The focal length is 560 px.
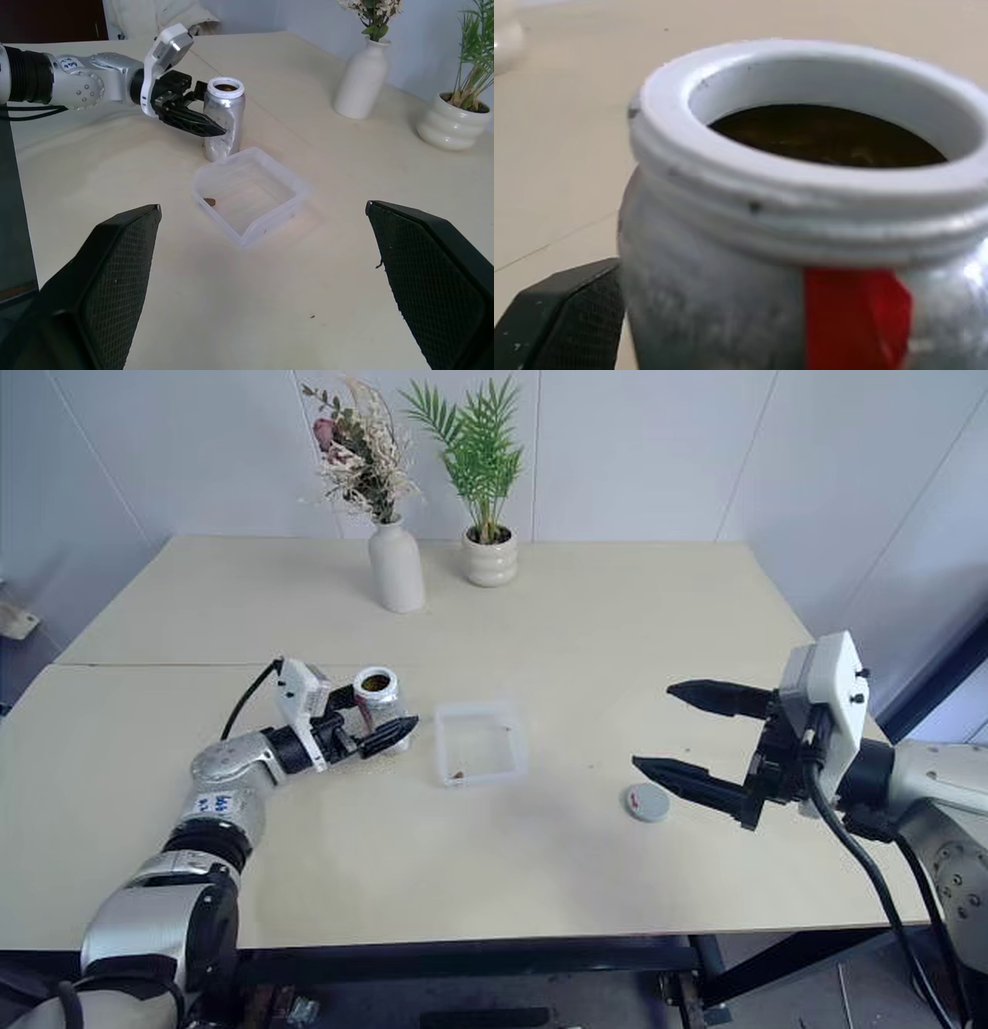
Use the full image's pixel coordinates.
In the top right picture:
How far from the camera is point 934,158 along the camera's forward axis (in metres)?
0.076

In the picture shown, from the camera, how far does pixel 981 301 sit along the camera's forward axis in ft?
0.205

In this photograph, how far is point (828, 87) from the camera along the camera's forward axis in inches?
3.04

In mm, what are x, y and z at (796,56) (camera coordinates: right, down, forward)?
(8, -17, 76)

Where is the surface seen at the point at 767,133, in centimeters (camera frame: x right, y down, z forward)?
(0.4, -0.7, 7.8)

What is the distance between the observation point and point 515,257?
0.696ft

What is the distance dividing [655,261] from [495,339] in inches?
0.85

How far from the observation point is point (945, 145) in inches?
2.87

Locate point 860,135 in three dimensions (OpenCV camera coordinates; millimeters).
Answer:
(17, -7, 80)

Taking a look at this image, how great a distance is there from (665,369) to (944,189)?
39 mm

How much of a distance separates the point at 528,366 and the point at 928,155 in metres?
0.057

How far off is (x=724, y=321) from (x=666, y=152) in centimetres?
1.9

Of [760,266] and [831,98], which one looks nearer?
[760,266]

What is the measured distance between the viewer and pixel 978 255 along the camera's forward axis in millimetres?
62

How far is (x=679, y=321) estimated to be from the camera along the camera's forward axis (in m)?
0.063

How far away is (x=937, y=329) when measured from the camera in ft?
0.195

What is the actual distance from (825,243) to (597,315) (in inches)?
1.57

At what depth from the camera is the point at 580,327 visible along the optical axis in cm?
7.4

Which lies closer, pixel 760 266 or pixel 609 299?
pixel 760 266
